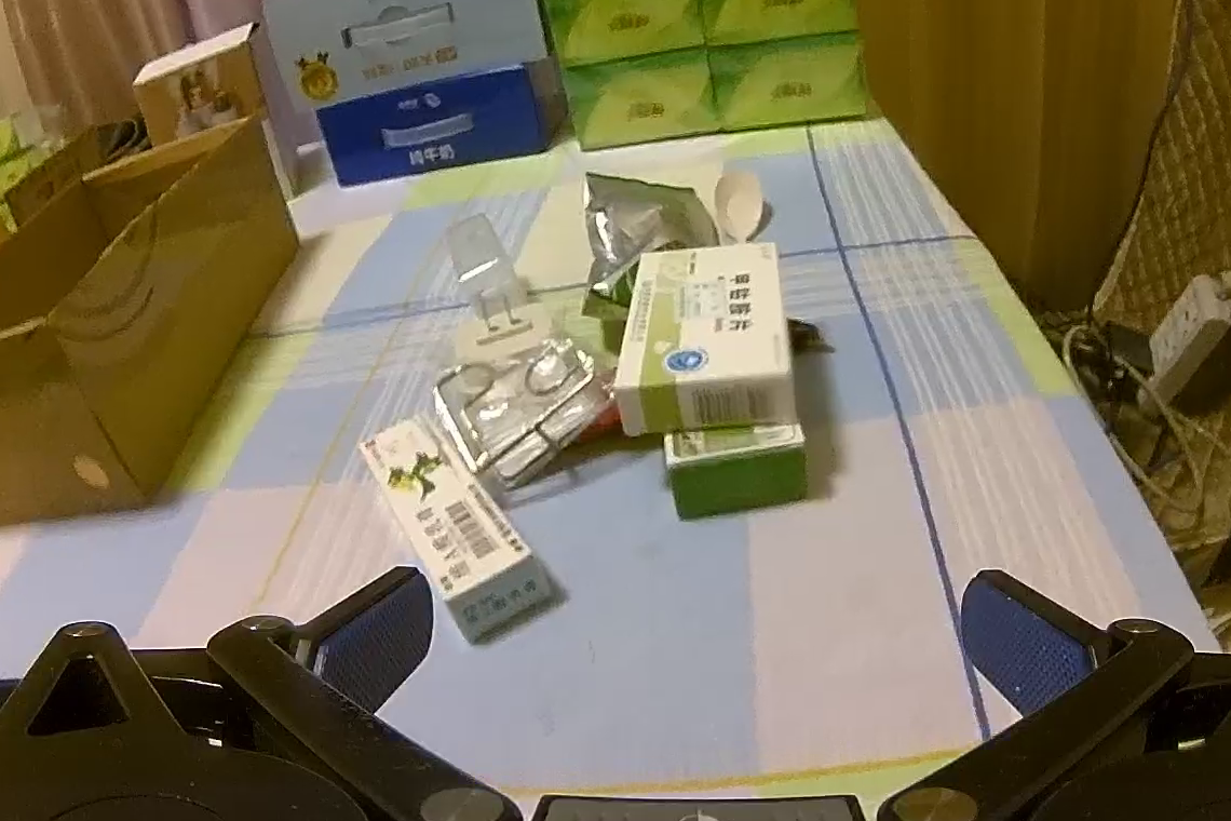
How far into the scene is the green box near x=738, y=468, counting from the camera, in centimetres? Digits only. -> 32
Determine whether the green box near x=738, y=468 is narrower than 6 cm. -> yep
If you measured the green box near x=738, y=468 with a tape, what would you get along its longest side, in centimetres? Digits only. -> 6
